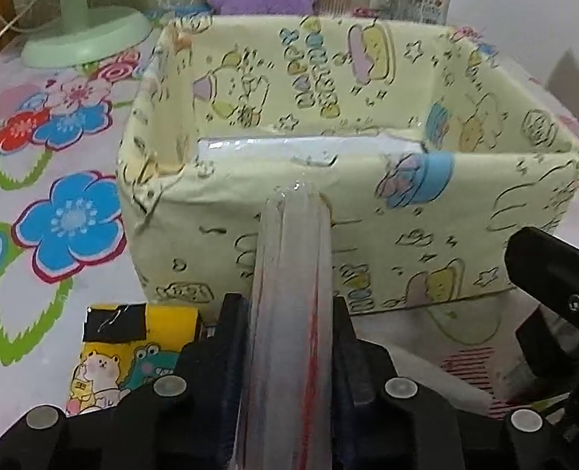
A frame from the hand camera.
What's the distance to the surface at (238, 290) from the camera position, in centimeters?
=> Looks like 16.6 centimeters.
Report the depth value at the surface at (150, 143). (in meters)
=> Depth: 0.147 meters.
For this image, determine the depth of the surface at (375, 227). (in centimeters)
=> 15.2 centimeters from the camera.
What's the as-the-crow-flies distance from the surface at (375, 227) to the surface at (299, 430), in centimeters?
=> Roughly 8.7 centimeters.
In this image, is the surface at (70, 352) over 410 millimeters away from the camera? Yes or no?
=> No.
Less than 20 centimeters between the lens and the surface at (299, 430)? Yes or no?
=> Yes.
